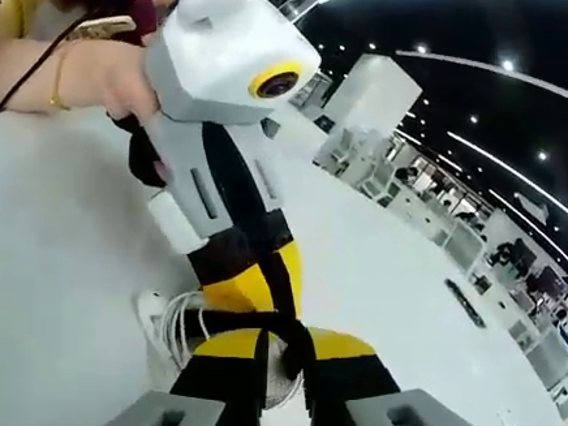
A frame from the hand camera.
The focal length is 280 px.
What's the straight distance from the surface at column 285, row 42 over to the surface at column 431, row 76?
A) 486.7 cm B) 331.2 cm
A)
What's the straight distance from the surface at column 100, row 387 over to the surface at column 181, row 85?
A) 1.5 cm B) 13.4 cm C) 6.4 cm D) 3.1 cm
B)
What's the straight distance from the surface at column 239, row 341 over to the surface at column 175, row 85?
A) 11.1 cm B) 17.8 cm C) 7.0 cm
A)
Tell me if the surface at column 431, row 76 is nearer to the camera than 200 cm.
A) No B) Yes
A)
